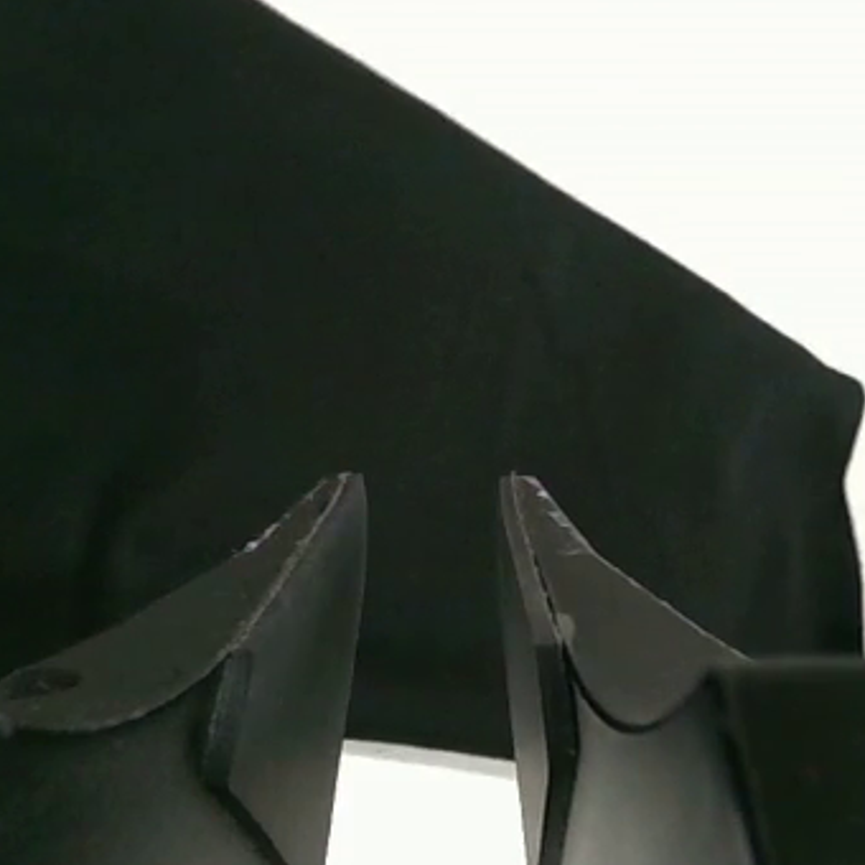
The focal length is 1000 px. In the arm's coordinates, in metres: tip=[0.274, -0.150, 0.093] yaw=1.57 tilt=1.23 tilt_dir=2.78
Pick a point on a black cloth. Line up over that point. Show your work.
Black cloth: at (59, 260)
Spot straight below the gripper: (168, 521)
Gap right in the picture ≈ -0.027 m
Gap up in the picture ≈ 0.050 m
Picture right, in the arm's axes = (cos(yaw), sin(yaw)) = (cos(1.57), sin(1.57)) = (0.001, 1.000)
Picture up, in the arm's axes = (-sin(yaw), cos(yaw)) = (-1.000, 0.001)
Move = gap right × picture right + gap up × picture up = -0.027 × (0.001, 1.000) + 0.050 × (-1.000, 0.001) = (-0.050, -0.027) m
New position = tip + move = (0.274, -0.150) + (-0.050, -0.027) = (0.224, -0.177) m
Length of the move = √((-0.050)² + (-0.027)²) = 0.057 m
Already lined up (within 0.02 m)? 0.057 ≥ 0.02, so no
